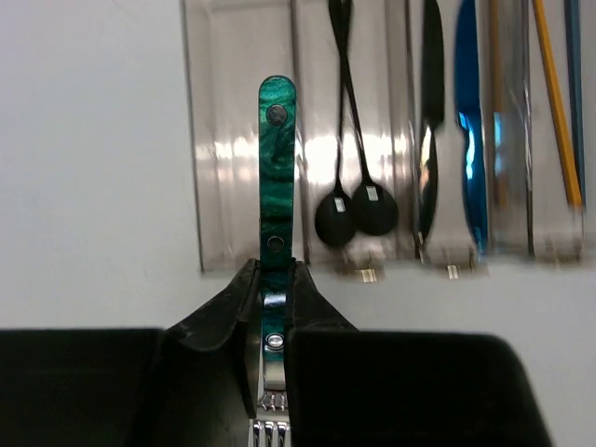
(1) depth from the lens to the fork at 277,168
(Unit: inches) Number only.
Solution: 4.5
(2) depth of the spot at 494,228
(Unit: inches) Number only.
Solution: 12.3
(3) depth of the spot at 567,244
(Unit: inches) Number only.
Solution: 12.2
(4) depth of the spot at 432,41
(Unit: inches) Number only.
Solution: 12.0
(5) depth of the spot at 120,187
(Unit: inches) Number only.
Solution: 13.0
